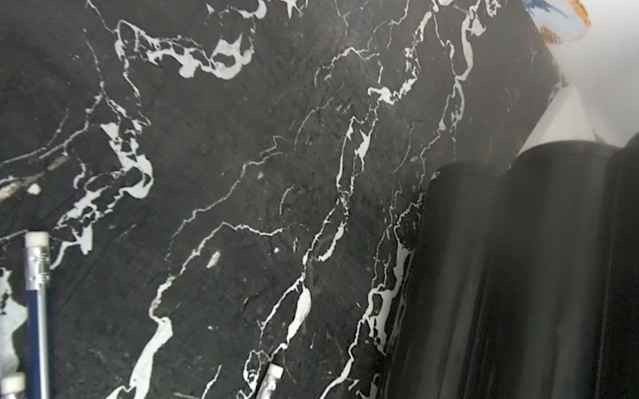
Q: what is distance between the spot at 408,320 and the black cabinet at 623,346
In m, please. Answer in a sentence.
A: The real-world distance between the spot at 408,320 and the black cabinet at 623,346 is approximately 0.099 m.
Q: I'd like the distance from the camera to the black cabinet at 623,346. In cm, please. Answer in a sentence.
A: In camera coordinates, the black cabinet at 623,346 has a depth of 14.9 cm.
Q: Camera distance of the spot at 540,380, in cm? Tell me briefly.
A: The spot at 540,380 is at a depth of 16.4 cm.
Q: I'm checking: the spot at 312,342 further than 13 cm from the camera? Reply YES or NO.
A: YES
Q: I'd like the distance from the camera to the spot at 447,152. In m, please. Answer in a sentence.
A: Looking through the camera, the spot at 447,152 is about 0.318 m away.
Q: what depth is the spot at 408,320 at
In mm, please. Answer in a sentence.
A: The camera sees the spot at 408,320 at a depth of 226 mm.
